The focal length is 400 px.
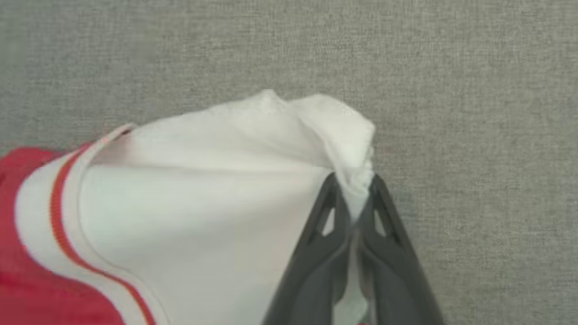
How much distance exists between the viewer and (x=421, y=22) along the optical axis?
0.174 meters

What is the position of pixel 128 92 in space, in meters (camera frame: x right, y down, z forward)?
(-0.075, -0.033, 0.197)

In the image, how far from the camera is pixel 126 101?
0.196 m

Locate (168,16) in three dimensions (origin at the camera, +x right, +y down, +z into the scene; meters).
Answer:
(-0.058, -0.070, 0.197)

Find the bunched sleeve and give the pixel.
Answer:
[209, 197]

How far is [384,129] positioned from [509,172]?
0.186 feet

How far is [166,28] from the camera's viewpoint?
0.645 feet

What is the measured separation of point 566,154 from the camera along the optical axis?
158 mm

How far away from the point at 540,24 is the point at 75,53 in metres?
0.220

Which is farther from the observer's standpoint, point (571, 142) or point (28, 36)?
point (28, 36)

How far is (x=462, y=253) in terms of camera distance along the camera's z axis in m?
0.163

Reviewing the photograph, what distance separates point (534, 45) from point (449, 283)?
111mm

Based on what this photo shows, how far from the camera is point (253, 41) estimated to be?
0.188m

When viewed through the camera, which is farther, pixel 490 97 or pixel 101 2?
pixel 101 2

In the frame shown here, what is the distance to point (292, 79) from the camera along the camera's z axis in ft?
0.599

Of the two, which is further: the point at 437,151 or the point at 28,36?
the point at 28,36

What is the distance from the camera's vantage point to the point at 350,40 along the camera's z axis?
0.179m

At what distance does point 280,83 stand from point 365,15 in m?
0.050
